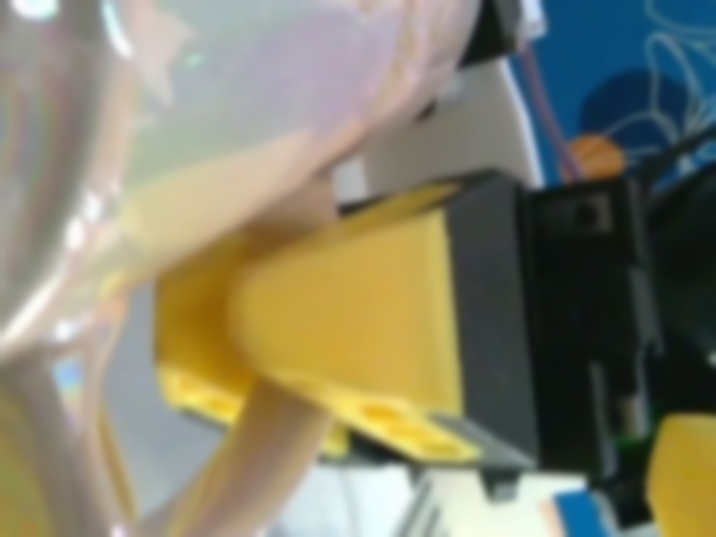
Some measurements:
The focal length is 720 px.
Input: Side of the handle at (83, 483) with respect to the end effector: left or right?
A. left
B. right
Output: A.
